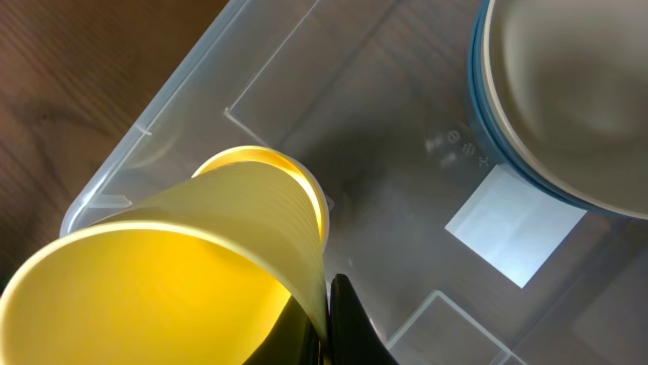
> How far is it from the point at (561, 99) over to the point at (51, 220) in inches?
about 16.5 in
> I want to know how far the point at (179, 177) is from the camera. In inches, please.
about 11.0 in
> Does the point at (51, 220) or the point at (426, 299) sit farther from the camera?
the point at (51, 220)
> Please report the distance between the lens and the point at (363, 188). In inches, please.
about 10.3 in
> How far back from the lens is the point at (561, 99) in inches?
about 8.6 in
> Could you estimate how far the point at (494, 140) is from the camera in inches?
about 7.1 in
